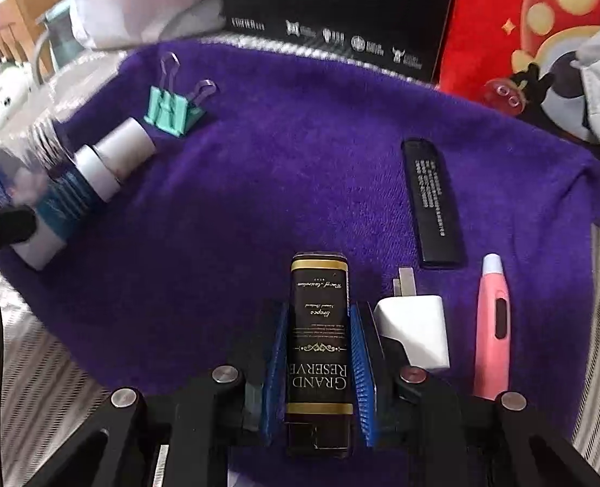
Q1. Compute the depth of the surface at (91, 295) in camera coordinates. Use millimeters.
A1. 155

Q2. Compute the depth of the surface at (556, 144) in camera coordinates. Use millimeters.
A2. 144

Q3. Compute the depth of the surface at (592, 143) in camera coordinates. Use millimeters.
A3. 154

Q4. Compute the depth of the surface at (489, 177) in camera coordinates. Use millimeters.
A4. 170

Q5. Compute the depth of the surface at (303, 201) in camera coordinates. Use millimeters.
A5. 176

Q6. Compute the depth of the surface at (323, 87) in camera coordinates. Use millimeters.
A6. 196

